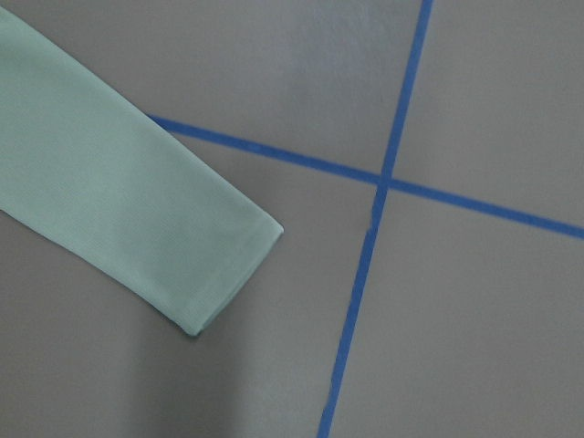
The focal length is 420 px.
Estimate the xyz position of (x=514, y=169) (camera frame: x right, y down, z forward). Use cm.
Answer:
(20.5, -4.5, 39.1)

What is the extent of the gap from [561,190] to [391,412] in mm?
259

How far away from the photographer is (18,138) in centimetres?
37.0

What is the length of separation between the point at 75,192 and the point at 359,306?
271 mm

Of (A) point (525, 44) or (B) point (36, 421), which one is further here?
(A) point (525, 44)

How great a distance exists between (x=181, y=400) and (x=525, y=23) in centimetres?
46.9

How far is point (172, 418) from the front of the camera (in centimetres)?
37.0

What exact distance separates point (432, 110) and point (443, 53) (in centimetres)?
5.5

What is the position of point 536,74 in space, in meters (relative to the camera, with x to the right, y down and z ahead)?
(0.228, -0.135, 0.395)

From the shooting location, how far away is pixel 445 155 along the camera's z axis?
38.8 centimetres

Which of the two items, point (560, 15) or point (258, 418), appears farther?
point (560, 15)

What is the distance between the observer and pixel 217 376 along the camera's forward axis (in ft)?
1.226

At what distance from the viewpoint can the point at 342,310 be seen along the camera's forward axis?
0.379 metres

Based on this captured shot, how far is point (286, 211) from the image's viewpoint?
0.381m

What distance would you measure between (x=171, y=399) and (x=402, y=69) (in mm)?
362

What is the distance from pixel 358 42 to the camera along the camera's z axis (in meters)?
0.388

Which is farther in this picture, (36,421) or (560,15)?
(560,15)

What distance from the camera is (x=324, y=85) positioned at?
0.385 meters

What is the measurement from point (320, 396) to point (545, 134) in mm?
318

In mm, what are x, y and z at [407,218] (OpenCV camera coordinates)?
(104, 1, 386)

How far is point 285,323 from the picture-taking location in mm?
378
